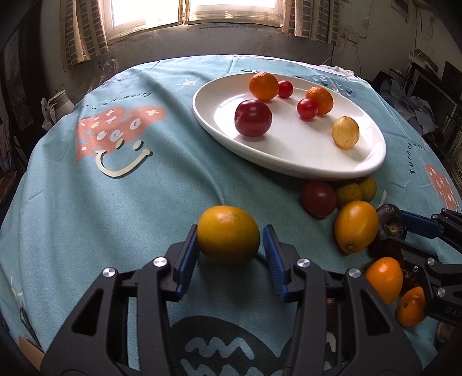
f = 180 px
The real-world width of the yellow fruit seen at column 228, row 234 is close to 0.037 m.
Between the yellow fruit seen at column 228, row 234 and the dark red tomato seen at column 252, row 116, the nearer to the camera turns out to be the yellow fruit.
Seen from the camera, of the yellow-green fruit seen at column 368, row 184 and the white plate the further one is the white plate.
